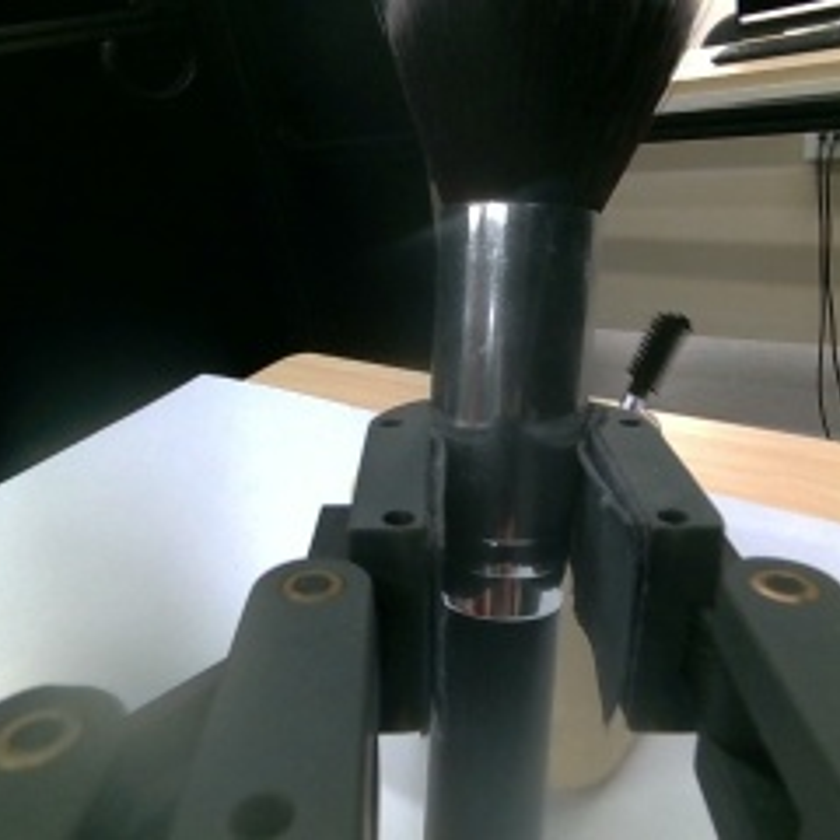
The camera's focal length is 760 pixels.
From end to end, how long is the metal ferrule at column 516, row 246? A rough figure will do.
Roughly 5 centimeters

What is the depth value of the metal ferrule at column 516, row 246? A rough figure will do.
Roughly 8 centimeters

